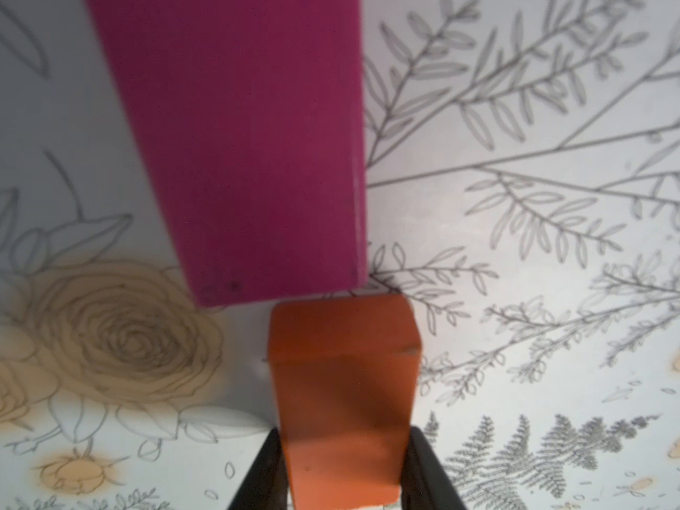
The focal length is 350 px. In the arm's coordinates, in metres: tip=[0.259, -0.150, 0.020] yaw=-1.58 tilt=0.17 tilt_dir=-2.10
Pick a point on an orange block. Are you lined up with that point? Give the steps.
Orange block: pixel (343, 346)
Going straight down, the gripper lands at: (340, 441)
Error right in the picture ≈ 0.000 m
Error up in the picture ≈ 0.040 m
Picture right, in the arm's axes = (cos(yaw), sin(yaw)) = (cos(-1.58), sin(-1.58)) = (-0.009, -1.000)
Picture up, in the arm's axes = (-sin(yaw), cos(yaw)) = (1.000, -0.009)
Move = error right · picture right + error up · picture up = 0.000 · (-0.009, -1.000) + 0.040 · (1.000, -0.009) = (0.040, 0.000) m
Goal = tip + move = (0.259, -0.150) + (0.040, 0.000) = (0.299, -0.150) m
Distance to move = √(0.040² + 0.000²) = 0.040 m
Lined up (within 0.02 m)? 0.040 ≥ 0.02, so no
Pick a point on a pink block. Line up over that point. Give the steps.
Pink block: pixel (270, 204)
Going straight down, the gripper lands at: (340, 441)
Error right in the picture ≈ -0.012 m
Error up in the picture ≈ 0.071 m
Picture right, in the arm's axes = (cos(yaw), sin(yaw)) = (cos(-1.58), sin(-1.58)) = (-0.009, -1.000)
Picture up, in the arm's axes = (-sin(yaw), cos(yaw)) = (1.000, -0.009)
Move = error right · picture right + error up · picture up = -0.012 · (-0.009, -1.000) + 0.071 · (1.000, -0.009) = (0.071, 0.011) m
Goal = tip + move = (0.259, -0.150) + (0.071, 0.011) = (0.330, -0.139) m
Distance to move = √(0.071² + 0.011²) = 0.072 m
Already lined up (within 0.02 m)? 0.072 ≥ 0.02, so no
